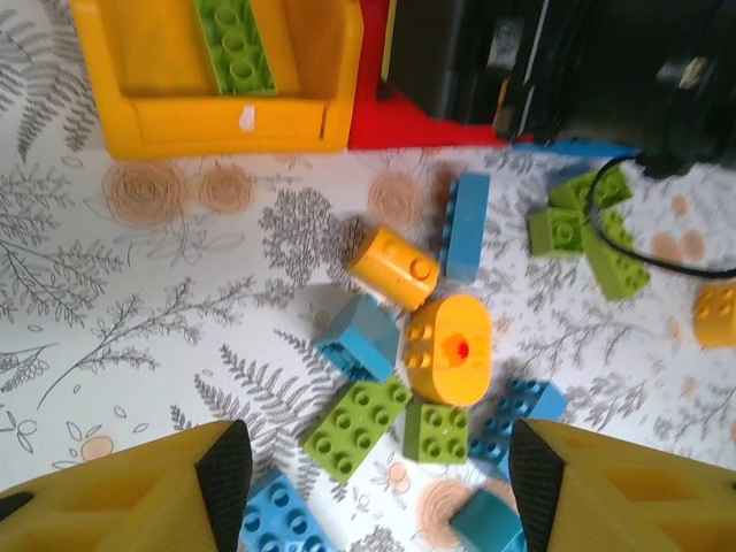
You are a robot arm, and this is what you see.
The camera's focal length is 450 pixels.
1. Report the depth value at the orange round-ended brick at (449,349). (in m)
Somewhere near 0.252 metres.
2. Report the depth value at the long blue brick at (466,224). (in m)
Somewhere near 0.273 metres.
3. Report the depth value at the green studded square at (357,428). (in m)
Somewhere near 0.244 metres.
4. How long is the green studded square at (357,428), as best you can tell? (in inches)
around 2.3 inches
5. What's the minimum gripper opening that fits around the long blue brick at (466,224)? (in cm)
Something like 2.4 centimetres.
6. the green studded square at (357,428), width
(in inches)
Approximately 1.2 inches.
